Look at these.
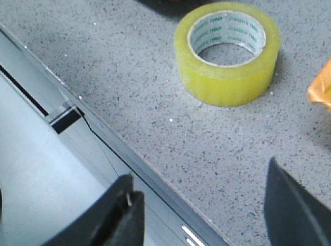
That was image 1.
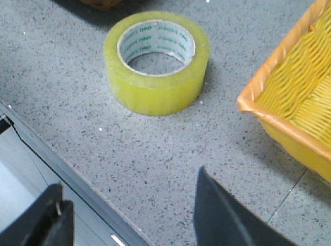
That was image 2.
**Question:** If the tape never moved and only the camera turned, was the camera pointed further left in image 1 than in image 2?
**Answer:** Yes

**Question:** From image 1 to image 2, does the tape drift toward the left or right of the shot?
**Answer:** Left

